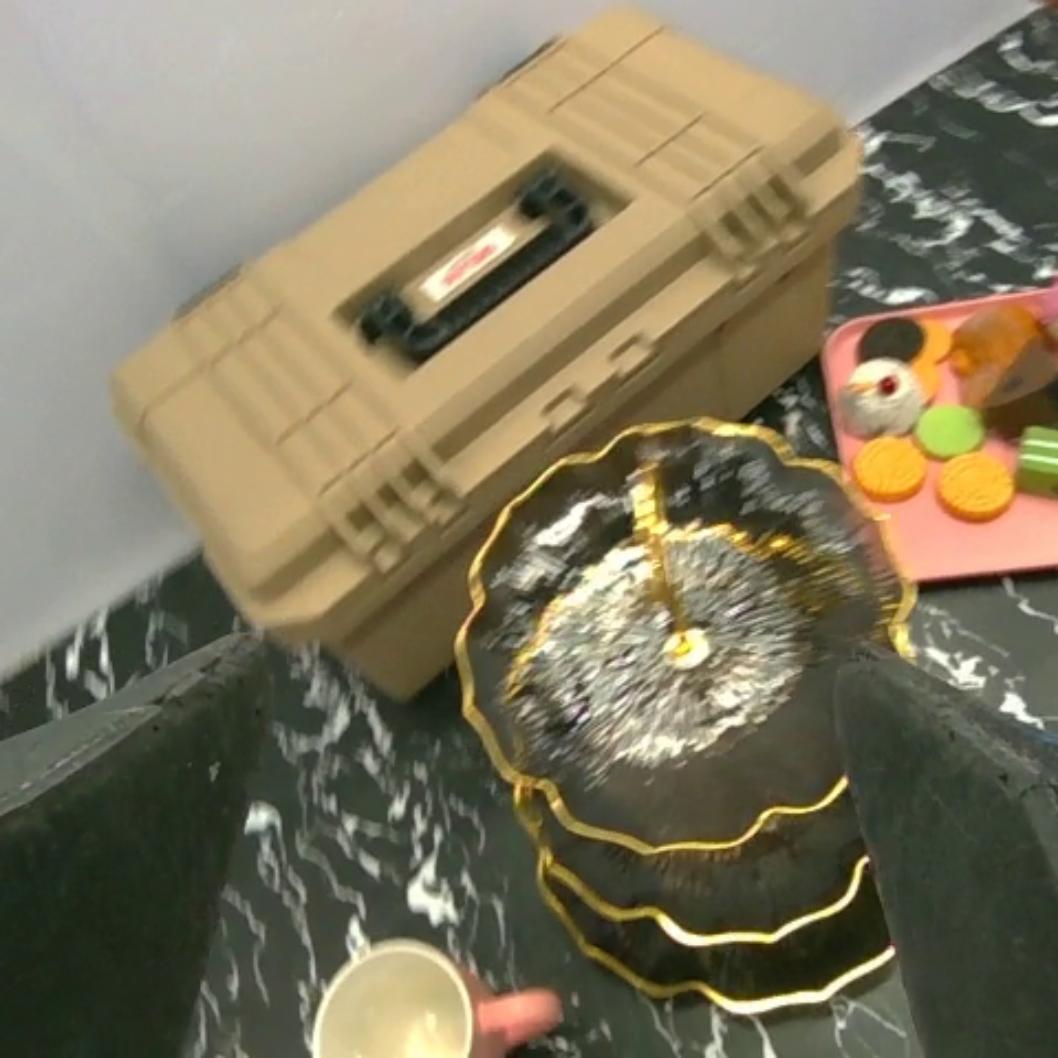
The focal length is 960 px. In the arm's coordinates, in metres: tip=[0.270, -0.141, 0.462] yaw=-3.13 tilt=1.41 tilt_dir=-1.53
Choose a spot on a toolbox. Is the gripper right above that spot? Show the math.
Toolbox: pixel (558, 287)
Going straight down, the gripper lands at: (705, 933)
Error right in the image: about -0.050 m
Error up in the image: about 0.317 m
Image right, in the arm's axes = (cos(yaw), sin(yaw)) = (cos(-3.13), sin(-3.13)) = (-1.000, -0.012)
Image up, in the arm's axes = (-sin(yaw), cos(yaw)) = (0.012, -1.000)
Move = error right * image right + error up * image up = -0.050 * (-1.000, -0.012) + 0.317 * (0.012, -1.000) = (0.054, -0.316) m
Target = tip + move = (0.270, -0.141) + (0.054, -0.316) = (0.324, -0.457) m
Length of the move = sqrt(0.054^2 + (-0.316)^2) = 0.321 m
Lined up (within 0.02 m)? 0.321 >= 0.02, so no
